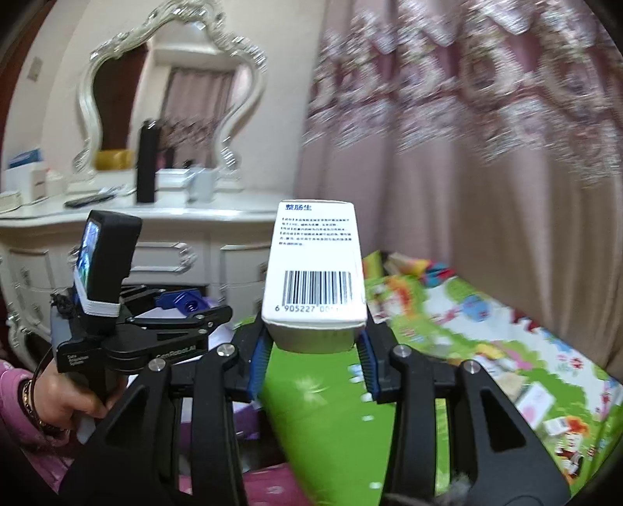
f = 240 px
Input: Which is the closer of the two, point <422, 67> or point <349, 50>?
Output: Point <422, 67>
Input: What's the depth to point <445, 112>? No need to be exact. Spell it out.
Output: Fifty-nine centimetres
Input: Of point <294, 166> and point <378, 97>, which one is farther from the camera?
Output: Point <294, 166>
Input: How far off is point <297, 42> from whoever took this picture? No need to be exact. Spell it out.
Output: Eighty-four centimetres
Input: Checking: how far is point <378, 97> from point <294, 166>? No need to be exact. Spell it out.
Output: Fifty centimetres
